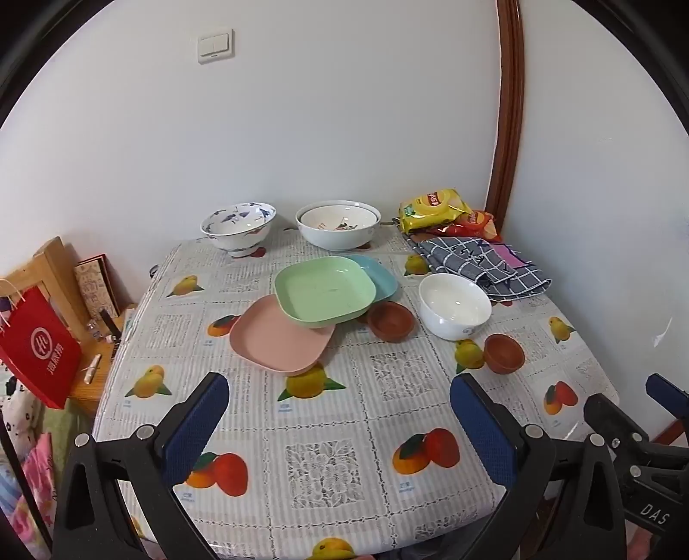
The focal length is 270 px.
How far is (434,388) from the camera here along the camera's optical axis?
1.059 feet

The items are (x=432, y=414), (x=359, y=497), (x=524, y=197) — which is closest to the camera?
(x=359, y=497)

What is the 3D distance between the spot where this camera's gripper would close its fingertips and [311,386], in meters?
0.217

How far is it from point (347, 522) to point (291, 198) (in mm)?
682

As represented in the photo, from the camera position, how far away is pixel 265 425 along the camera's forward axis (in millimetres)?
283

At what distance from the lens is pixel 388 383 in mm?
333

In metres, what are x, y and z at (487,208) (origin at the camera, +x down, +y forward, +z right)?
(-0.305, 0.748, 0.492)

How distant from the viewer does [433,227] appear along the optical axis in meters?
0.633

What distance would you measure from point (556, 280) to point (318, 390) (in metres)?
0.676

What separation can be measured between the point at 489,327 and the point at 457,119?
1.922 ft

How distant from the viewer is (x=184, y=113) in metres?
0.447

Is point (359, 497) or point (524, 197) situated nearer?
point (359, 497)

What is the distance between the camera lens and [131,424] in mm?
253

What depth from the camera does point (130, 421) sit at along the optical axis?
256 mm

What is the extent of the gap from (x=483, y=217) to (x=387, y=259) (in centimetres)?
31.0

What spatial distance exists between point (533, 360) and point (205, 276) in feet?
2.125

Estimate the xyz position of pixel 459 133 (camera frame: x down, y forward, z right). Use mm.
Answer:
(-478, 595, 342)

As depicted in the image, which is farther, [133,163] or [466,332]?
[133,163]

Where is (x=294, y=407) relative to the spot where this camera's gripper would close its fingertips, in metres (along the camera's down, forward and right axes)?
(0.098, 0.174, -0.056)

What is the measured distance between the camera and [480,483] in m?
0.218

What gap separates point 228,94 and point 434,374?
72.1 centimetres

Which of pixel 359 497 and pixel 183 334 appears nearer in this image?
pixel 359 497

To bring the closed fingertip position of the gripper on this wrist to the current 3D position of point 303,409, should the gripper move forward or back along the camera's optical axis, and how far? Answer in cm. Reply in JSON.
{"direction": "forward", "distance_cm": 17.2}

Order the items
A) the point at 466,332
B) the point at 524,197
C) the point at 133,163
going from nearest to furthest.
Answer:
the point at 466,332, the point at 133,163, the point at 524,197

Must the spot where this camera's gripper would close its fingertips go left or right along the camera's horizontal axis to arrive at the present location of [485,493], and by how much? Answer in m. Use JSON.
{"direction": "right", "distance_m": 0.165}

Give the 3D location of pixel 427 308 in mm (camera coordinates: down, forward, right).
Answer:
(12, 357, 122)

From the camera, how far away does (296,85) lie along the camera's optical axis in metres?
0.470
